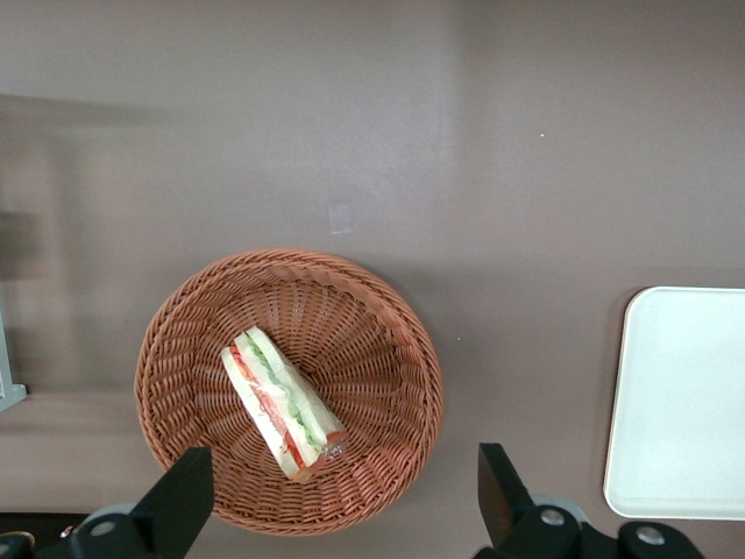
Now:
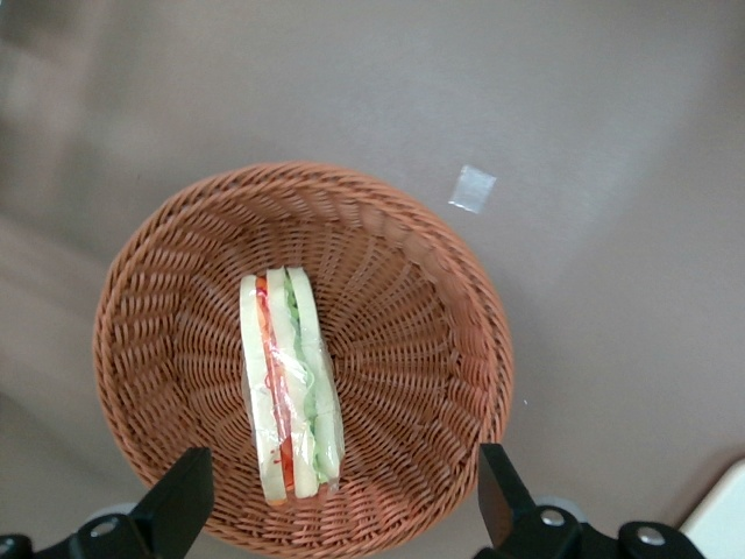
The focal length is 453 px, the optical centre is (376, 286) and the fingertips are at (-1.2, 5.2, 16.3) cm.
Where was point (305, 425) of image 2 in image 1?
[294, 421]
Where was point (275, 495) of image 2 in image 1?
[292, 471]
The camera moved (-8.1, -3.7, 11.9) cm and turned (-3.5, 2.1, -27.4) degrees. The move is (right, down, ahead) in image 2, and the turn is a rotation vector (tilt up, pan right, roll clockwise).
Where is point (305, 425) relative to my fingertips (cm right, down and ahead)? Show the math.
In image 1: (294, 421)
Lens distortion: small
Corrected for the turn = (294, 421) rotated by (3.5, -2.1, 27.4) degrees = (232, 337)
Shift in y = 337 - 425 = -88 px
Pixels from centre = 337 - 286 = 51 px
Depth = (focal length * move down - pixels from centre * move ahead) / shift = (453 * (-3.7) - 51 * 11.9) / (-88) = (-1676.1 - 606.9) / (-88) = -2283 / (-88) = 25.9 cm
Right of the camera = (x - centre x) * depth / focal length = (305 - 376) * 25.9 / 453 = -4.1 cm
Down from the camera = (y - centre y) * depth / focal length = (425 - 286) * 25.9 / 453 = 7.9 cm
Offset = (right, down, depth) - fingertips = (-4.1, 7.9, 25.9) - (-1.2, 5.2, 16.3) = (-2.9, 2.7, 9.6) cm
Is that point where the fingertips would close? no
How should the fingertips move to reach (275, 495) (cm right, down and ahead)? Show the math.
In image 1: (292, 471)
Lens distortion: small
Corrected for the turn = (292, 471) rotated by (3.5, -2.1, 27.4) degrees = (208, 380)
Shift in y = 380 - 495 = -115 px
Pixels from centre = 380 - 286 = 94 px
Depth = (focal length * move down - pixels from centre * move ahead) / shift = (453 * (-3.7) - 94 * 11.9) / (-115) = (-1676.1 - 1118.6) / (-115) = -2794.7 / (-115) = 24.3 cm
Right of the camera = (x - centre x) * depth / focal length = (275 - 376) * 24.3 / 453 = -5.4 cm
Down from the camera = (y - centre y) * depth / focal length = (495 - 286) * 24.3 / 453 = 11.2 cm
Offset = (right, down, depth) - fingertips = (-5.4, 11.2, 24.3) - (-1.2, 5.2, 16.3) = (-4.2, 6.0, 8.0) cm
Is that point where the fingertips would close? no
